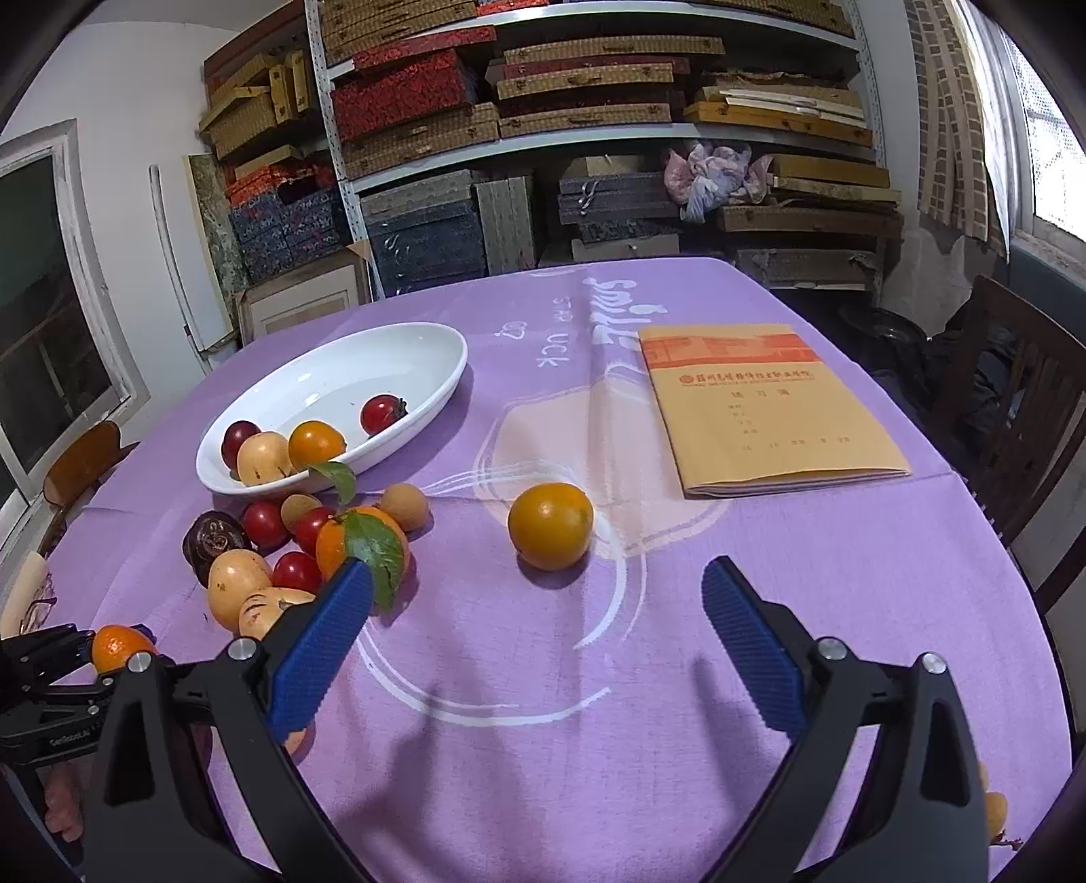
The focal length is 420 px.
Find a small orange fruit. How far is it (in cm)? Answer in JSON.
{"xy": [548, 516], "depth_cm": 17.0}
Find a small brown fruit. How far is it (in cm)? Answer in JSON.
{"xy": [408, 507], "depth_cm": 20.7}
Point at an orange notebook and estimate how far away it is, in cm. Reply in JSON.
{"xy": [755, 412], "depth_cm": 24.1}
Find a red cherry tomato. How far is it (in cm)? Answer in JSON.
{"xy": [382, 412], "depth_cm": 26.5}
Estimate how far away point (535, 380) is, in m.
0.334
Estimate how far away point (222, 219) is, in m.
1.154
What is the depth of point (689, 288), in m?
0.477
